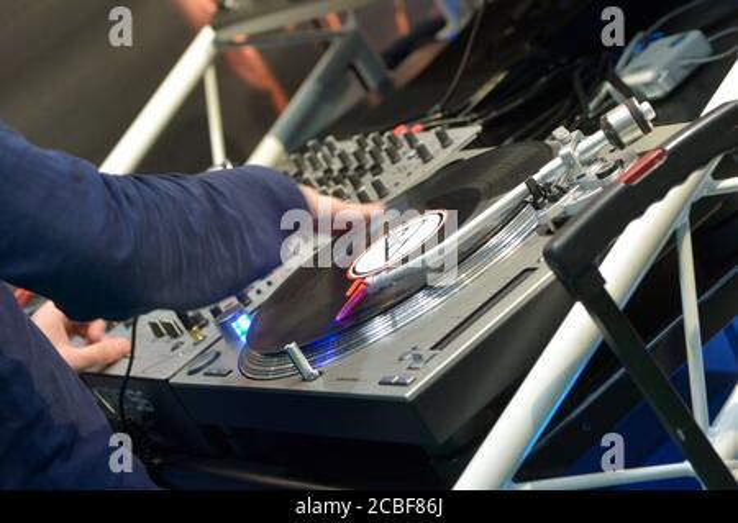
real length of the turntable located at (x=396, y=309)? Roughly 45.1 centimetres.
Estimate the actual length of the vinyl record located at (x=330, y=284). Approximately 30.5 centimetres.
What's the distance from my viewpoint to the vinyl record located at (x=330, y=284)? The vinyl record located at (x=330, y=284) sits about 115.1 centimetres away.
